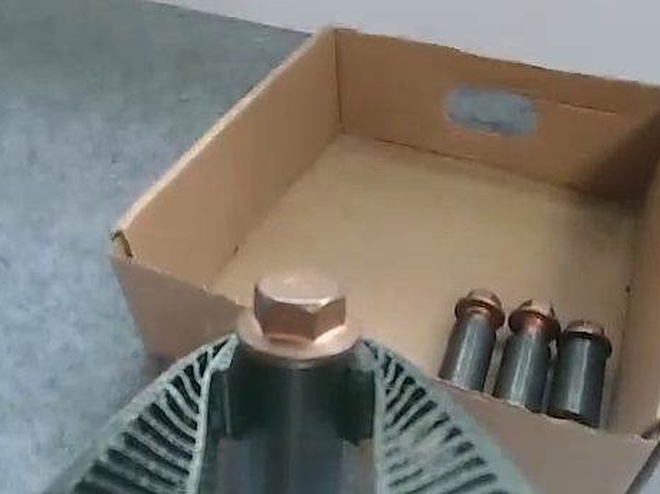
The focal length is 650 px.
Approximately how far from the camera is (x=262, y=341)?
0.107 meters

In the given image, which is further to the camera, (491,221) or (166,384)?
(491,221)

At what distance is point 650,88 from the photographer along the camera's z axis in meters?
0.287

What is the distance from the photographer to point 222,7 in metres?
0.502

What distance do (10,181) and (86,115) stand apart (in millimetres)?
80

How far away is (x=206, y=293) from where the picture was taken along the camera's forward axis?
220 mm

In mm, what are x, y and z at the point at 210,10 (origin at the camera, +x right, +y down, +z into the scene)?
(-92, -184, 508)

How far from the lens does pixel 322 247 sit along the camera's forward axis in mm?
319

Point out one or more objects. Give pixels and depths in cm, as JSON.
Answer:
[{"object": "sleeved bolt", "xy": [292, 375], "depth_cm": 10.6}]

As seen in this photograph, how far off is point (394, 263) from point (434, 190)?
58mm

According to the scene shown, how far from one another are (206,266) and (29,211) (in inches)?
5.48

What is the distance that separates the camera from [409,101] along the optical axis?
1.145 ft

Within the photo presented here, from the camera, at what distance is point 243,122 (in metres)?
0.277

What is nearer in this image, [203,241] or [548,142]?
[203,241]

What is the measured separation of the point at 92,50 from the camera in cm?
52.6

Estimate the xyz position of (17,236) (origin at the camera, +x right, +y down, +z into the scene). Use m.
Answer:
(-0.162, -0.006, 0.350)

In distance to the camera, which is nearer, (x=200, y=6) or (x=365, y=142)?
(x=365, y=142)

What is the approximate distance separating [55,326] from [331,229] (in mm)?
133
